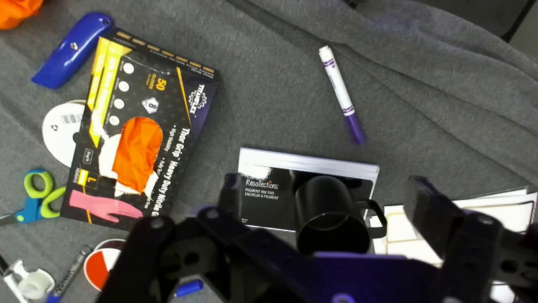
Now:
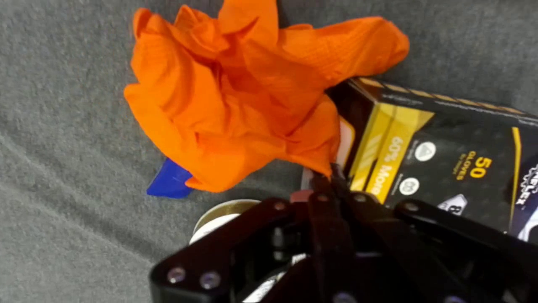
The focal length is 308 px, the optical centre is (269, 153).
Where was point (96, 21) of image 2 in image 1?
out of view
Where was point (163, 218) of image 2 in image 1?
[37, 98]
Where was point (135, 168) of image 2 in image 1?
[27, 59]
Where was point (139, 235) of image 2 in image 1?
[18, 105]
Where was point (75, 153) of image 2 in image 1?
out of view
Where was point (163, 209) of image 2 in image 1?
[39, 92]
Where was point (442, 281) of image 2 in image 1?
on the gripper
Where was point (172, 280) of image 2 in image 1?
on the gripper
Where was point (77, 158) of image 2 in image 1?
out of view
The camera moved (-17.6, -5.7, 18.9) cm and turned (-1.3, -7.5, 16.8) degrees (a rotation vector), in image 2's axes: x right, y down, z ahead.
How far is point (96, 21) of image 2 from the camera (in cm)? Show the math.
In image 1: out of view, so can't triangulate
Depth ≈ 21.2 cm
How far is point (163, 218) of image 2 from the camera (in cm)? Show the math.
In image 1: (37, 98)
Lens distortion: small
With the camera's turn undone = (37, 98) rotated by (1.3, 7.5, -16.8) degrees = (88, 154)
Parallax in x = 88 - 163 = -75 px
Pixels from centre = 88 - 269 = -181 px
Depth = (focal length * move right - pixels from centre * move ahead) / parallax = (308 * (-17.6) - (-181) * 18.9) / (-75) = (-5420.8 - (-3420.9)) / (-75) = -1999.9 / (-75) = 26.7 cm
